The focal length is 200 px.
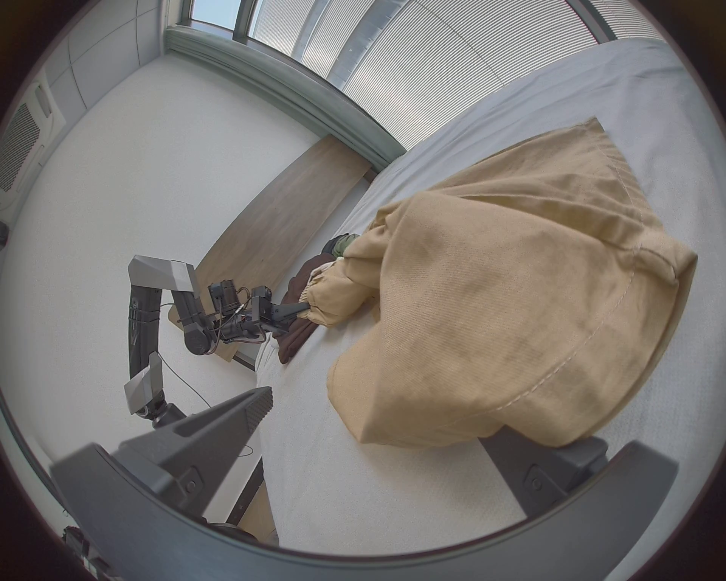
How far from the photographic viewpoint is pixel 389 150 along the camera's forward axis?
1.092 meters

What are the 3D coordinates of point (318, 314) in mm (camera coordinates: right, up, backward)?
(-75, -39, -333)

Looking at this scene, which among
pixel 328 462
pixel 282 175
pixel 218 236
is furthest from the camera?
pixel 282 175

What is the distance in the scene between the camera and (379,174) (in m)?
1.233

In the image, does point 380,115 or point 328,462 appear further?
point 380,115

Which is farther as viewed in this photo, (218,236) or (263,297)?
(218,236)

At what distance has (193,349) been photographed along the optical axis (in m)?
0.314

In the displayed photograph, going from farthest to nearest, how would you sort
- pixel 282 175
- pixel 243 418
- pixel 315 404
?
pixel 282 175 > pixel 315 404 > pixel 243 418

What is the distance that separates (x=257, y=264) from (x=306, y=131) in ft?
3.368

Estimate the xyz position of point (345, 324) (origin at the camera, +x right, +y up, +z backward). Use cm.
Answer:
(-2.8, -5.6, -33.1)

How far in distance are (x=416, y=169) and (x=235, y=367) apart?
114.1 centimetres

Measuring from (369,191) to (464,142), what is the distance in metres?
0.726

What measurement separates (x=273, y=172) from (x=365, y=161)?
0.626m

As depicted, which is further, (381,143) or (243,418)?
(381,143)

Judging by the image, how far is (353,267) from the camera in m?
0.260

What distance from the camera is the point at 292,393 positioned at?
327 millimetres

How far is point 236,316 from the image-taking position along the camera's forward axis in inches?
13.62

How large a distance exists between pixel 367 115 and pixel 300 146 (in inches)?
19.44

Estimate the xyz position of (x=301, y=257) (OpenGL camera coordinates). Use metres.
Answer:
(-0.329, 0.183, -1.016)

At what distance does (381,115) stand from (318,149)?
0.473 metres

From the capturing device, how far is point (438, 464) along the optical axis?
0.096 meters

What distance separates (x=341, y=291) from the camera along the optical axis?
287 millimetres

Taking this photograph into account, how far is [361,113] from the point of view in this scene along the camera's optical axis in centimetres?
95.2
